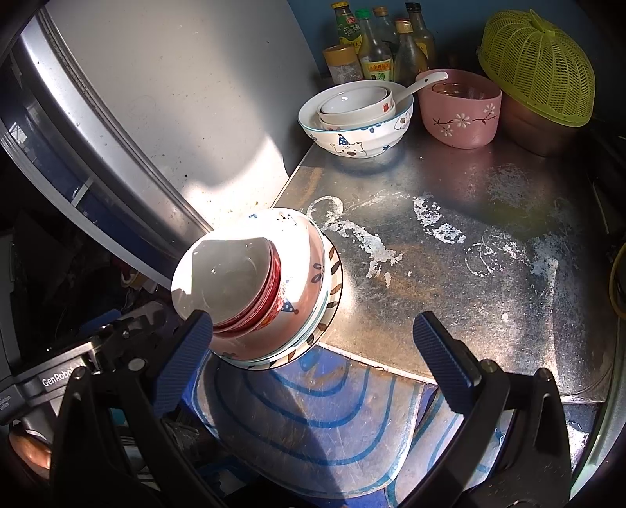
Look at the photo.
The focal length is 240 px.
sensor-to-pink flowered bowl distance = 0.253 m
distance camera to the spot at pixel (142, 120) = 0.223 m
